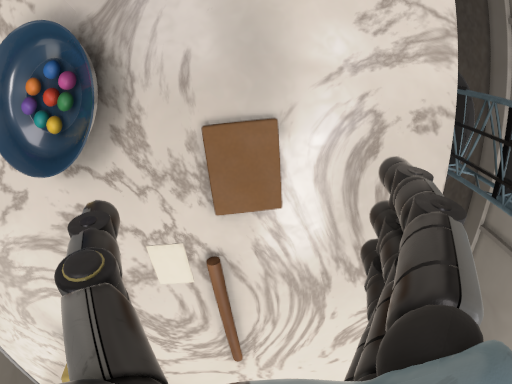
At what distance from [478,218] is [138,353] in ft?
6.44

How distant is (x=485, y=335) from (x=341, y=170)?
2007 millimetres

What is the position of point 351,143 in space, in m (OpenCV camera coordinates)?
(0.125, -0.064, 0.331)

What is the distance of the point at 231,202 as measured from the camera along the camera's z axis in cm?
34.1

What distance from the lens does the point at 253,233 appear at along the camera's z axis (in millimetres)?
376

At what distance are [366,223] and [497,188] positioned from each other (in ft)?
2.06

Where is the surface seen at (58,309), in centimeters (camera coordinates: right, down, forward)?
(-43.1, 25.6, 43.0)

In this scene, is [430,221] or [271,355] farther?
[271,355]

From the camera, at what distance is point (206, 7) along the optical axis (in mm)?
246

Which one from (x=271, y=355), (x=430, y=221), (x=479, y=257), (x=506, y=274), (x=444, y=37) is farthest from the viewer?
(x=479, y=257)

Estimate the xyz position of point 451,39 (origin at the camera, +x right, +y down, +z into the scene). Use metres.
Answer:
(0.286, -0.223, 0.270)

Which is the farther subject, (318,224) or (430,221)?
(318,224)

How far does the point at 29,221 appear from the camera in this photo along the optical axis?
0.34 metres

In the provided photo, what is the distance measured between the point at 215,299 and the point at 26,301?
470 mm

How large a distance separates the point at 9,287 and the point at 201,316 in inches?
18.62

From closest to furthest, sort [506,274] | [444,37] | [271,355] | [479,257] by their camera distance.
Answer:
[444,37] → [271,355] → [506,274] → [479,257]

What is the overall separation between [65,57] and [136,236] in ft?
0.88

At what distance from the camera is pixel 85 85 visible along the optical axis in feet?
0.84

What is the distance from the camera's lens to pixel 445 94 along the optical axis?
1.007ft

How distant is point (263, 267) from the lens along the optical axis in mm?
406

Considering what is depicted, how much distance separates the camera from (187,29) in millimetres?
255

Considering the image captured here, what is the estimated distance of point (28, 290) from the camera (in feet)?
1.32

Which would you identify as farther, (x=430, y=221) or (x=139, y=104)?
(x=139, y=104)
